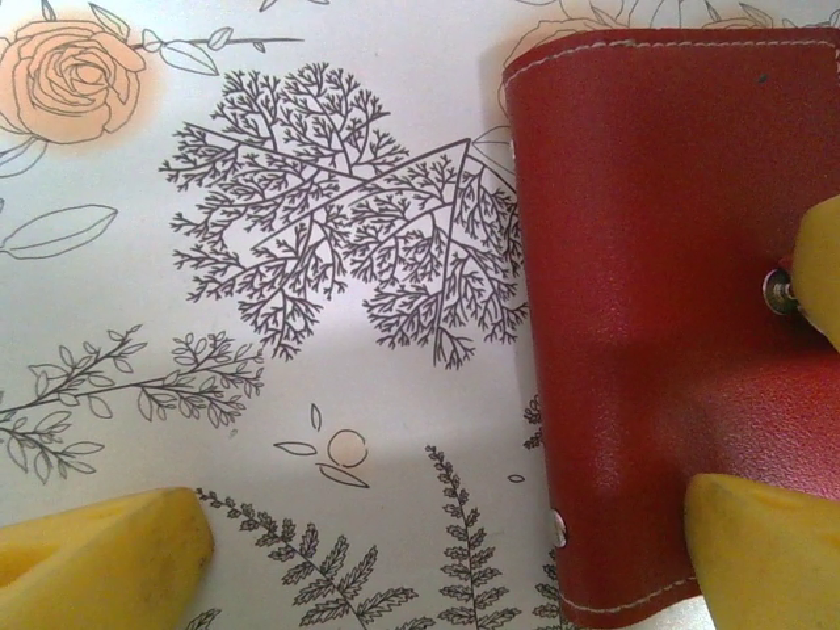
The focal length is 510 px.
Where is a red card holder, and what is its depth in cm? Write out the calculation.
Location: (677, 151)
Endpoints: (671, 30), (676, 601)
Size in pixels = √((676 − 671)² + (601 − 30)²) = 571 px
Actual size ≈ 10.4 cm
Distance = focal length × actual size ÷ size in pixels = 510 × 10.4 ÷ 571 = 9.3 cm
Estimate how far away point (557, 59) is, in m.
0.092
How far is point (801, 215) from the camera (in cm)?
9.6
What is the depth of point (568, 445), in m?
0.091
